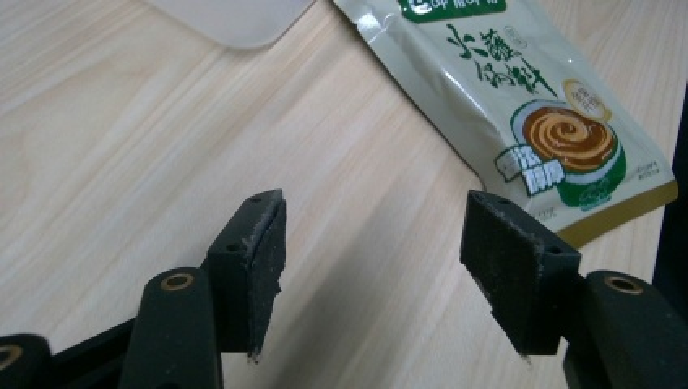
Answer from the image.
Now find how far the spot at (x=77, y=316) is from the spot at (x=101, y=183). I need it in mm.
48
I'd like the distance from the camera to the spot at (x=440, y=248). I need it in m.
0.147
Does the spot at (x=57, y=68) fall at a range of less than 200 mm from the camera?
Yep
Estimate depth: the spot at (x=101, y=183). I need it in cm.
13.4
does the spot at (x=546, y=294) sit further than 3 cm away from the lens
Yep
